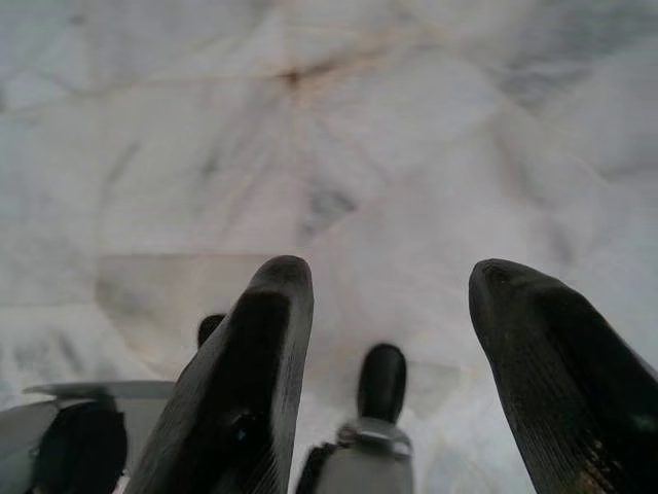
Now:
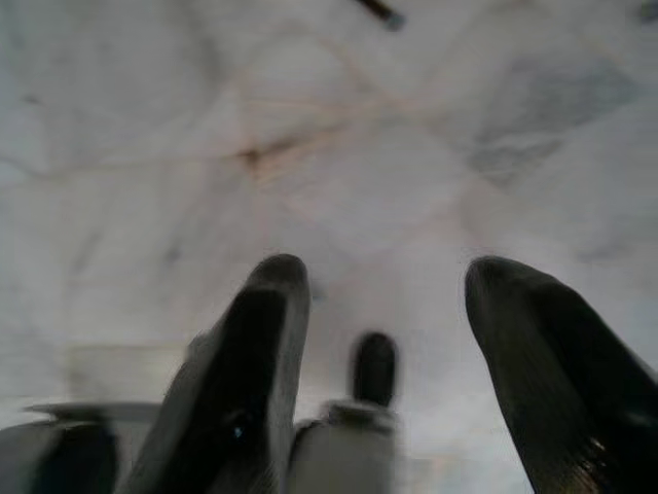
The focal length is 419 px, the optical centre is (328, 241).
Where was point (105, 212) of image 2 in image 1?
[143, 128]
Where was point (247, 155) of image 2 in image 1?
[288, 77]
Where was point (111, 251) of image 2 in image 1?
[147, 165]
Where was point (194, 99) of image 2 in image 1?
[237, 25]
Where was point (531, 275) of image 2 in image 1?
on the gripper
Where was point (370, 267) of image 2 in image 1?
[404, 178]
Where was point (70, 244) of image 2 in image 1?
[106, 158]
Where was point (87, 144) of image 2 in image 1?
[129, 63]
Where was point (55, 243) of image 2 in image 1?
[90, 156]
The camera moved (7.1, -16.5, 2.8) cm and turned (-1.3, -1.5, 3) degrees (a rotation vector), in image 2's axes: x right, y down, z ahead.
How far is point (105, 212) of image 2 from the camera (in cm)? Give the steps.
Match in image 1: (143, 128)
Lens distortion: small
With the camera's turn undone = (143, 128) rotated by (1.3, 1.5, -3) degrees = (149, 129)
Shift in y = 129 - 212 = -83 px
Pixels from centre = 129 - 241 = -112 px
Depth = (focal length * move down - pixels from centre * move ahead) / shift = (419 * (-16.5) - (-112) * 2.8) / (-83) = (-6913.5 - (-313.6)) / (-83) = -6599.9 / (-83) = 79.5 cm
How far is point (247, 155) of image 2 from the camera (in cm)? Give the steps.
Match in image 1: (288, 77)
Lens distortion: small
With the camera's turn undone = (288, 77) rotated by (1.3, 1.5, -3) degrees = (290, 68)
Shift in y = 68 - 155 = -87 px
Pixels from centre = 68 - 241 = -173 px
Depth = (focal length * move down - pixels from centre * move ahead) / shift = (419 * (-16.5) - (-173) * 2.8) / (-87) = (-6913.5 - (-484.4)) / (-87) = -6429.1 / (-87) = 73.9 cm
